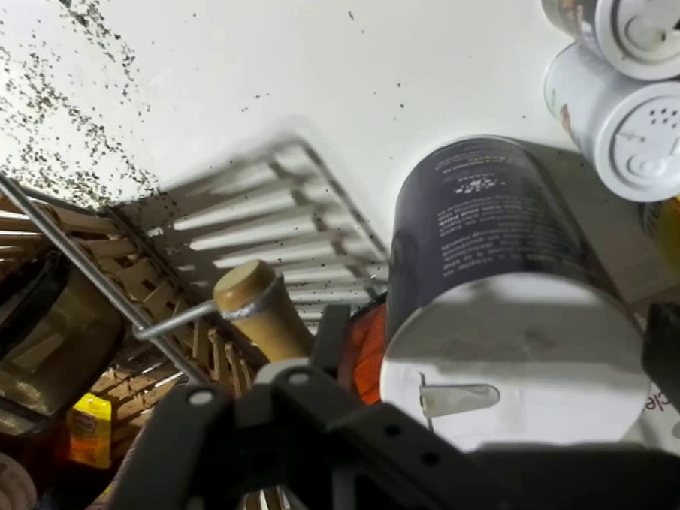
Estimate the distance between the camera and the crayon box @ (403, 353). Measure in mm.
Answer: I can't answer that: there isn't a crayon box in the photo.
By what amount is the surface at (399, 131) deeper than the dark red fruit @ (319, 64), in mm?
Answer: No dark red fruit in view, so I can't say.
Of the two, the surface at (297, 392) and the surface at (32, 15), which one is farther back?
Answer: Looks like the surface at (32, 15).
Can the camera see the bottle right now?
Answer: yes
